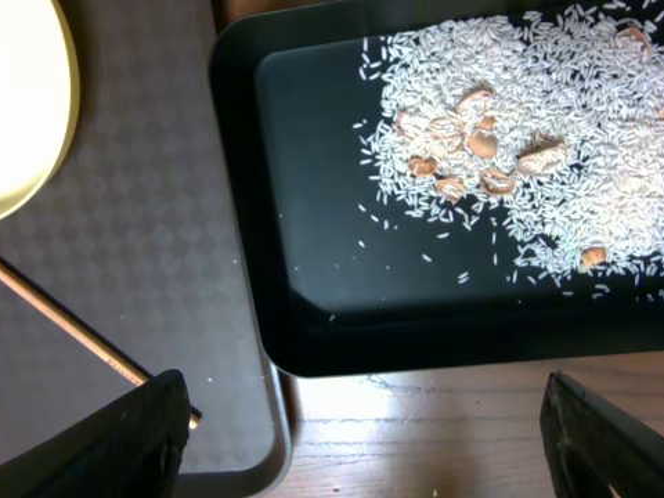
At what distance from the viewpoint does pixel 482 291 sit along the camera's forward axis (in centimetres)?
26.3

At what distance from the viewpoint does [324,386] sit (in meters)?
0.298

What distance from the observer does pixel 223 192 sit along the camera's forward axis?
0.271 meters

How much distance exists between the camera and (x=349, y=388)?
0.296m

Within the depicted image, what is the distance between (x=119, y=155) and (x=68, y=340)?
0.441 feet

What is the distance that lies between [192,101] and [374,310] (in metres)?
0.162

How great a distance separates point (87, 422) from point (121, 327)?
0.249m

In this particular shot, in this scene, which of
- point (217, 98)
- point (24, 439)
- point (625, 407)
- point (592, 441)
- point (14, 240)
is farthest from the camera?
point (24, 439)

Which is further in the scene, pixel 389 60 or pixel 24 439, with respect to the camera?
pixel 24 439

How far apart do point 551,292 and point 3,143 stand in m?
0.341

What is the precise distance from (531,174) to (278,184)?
0.143 meters

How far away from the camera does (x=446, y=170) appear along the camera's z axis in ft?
0.810

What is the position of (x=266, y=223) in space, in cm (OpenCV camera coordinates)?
(-3.8, -1.5, 26.5)

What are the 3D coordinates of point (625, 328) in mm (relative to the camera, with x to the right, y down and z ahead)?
(166, 45, 242)

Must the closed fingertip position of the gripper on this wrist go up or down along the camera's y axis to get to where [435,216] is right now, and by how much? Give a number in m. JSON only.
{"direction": "up", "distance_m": 0.053}

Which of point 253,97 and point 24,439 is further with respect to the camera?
point 24,439

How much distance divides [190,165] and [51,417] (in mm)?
215

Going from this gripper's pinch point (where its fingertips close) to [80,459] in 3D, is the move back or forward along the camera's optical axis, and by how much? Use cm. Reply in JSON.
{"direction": "back", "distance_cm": 2.4}

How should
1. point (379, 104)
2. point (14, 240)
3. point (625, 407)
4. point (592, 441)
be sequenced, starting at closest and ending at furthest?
1. point (592, 441)
2. point (379, 104)
3. point (625, 407)
4. point (14, 240)

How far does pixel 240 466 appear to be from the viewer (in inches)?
12.55

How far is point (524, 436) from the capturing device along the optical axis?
287 millimetres

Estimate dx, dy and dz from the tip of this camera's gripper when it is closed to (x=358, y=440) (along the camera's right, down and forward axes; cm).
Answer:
(1.3, 9.6, 21.0)

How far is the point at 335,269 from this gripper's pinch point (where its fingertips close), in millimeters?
179

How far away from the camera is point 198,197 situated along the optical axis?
0.899 feet

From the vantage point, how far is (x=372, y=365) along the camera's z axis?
0.247m

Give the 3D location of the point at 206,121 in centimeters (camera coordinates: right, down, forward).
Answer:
(-7.1, -7.4, 26.2)
